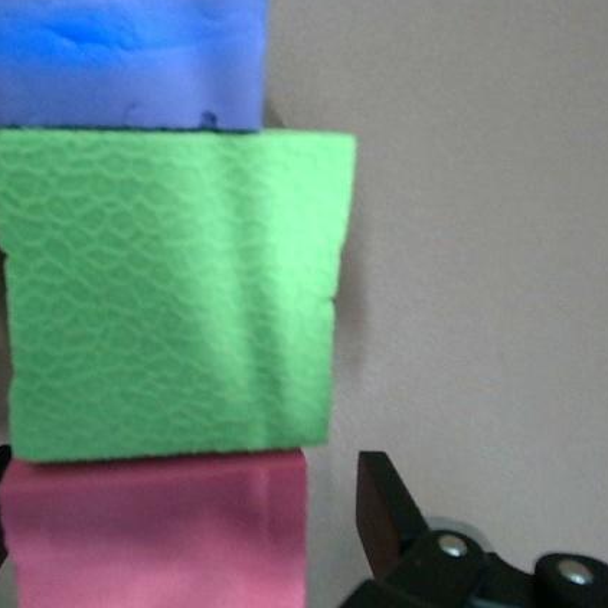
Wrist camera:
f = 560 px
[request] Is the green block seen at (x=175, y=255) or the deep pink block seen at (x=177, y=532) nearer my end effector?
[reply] deep pink block
